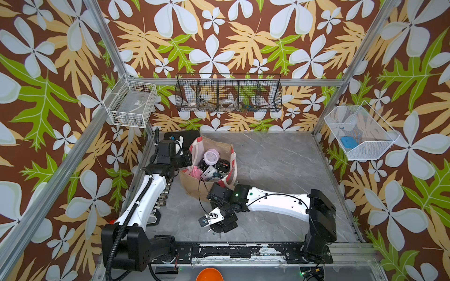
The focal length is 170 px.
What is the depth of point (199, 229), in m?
0.826
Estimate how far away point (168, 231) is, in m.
0.819
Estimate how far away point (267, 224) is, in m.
0.840
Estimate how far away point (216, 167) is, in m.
0.929
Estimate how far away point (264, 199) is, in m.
0.514
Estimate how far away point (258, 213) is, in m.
0.874
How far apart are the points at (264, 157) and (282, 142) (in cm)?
20.2
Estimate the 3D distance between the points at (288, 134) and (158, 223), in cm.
100.5
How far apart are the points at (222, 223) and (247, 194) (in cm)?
20.3
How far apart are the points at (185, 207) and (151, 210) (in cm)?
41.7
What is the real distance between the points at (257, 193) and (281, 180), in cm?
50.7
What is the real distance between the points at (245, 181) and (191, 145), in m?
0.378
